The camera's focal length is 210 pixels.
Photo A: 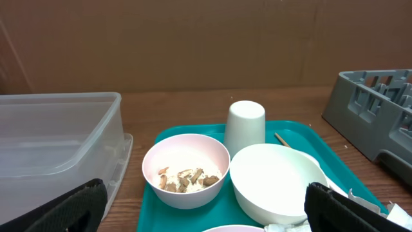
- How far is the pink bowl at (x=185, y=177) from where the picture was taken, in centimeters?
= 28.7
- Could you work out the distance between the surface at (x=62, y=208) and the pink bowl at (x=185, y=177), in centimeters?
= 22.7
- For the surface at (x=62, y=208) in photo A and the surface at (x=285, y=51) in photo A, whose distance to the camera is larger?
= surface at (x=285, y=51) in photo A
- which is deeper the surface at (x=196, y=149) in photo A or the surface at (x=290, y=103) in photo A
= surface at (x=290, y=103) in photo A
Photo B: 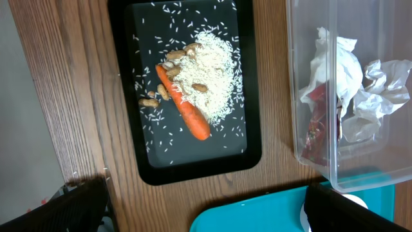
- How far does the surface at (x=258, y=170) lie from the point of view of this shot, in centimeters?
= 37.1
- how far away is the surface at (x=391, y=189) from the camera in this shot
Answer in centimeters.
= 40.7
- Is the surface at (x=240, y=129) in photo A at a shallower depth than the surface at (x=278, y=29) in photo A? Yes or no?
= yes
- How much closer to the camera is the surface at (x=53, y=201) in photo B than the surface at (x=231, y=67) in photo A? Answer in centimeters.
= 53.0
